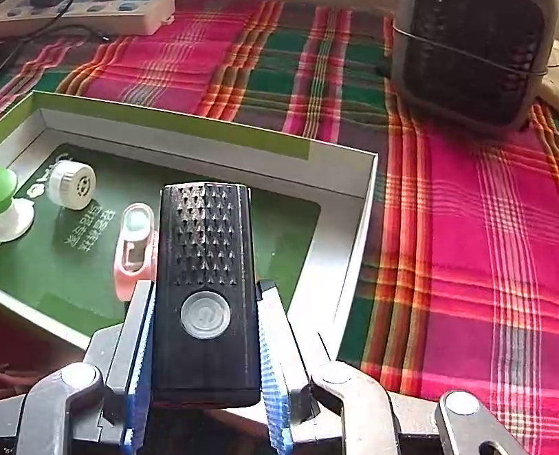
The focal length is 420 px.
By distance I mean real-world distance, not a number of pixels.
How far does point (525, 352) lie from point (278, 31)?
1.166 feet

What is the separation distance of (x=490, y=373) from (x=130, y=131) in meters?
0.256

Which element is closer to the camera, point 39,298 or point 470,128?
point 39,298

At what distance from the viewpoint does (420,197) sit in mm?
256

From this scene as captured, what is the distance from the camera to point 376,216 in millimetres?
245

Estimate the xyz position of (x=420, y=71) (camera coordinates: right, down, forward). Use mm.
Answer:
(107, -110, 283)

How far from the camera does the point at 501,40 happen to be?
0.239 metres

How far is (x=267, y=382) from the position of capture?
0.094 meters

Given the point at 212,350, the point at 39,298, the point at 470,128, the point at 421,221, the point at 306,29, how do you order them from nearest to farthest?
the point at 212,350, the point at 39,298, the point at 421,221, the point at 470,128, the point at 306,29

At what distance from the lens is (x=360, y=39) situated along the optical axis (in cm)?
38.8

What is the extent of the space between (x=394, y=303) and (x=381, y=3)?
362mm

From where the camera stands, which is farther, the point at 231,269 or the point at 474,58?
the point at 474,58

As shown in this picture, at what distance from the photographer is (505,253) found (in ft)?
0.760

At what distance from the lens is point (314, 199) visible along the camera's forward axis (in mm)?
245

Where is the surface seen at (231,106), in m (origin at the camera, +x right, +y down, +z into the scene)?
(-0.035, -0.090, 0.306)

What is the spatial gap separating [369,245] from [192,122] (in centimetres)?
12.4

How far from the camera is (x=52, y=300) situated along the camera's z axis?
19.3 centimetres
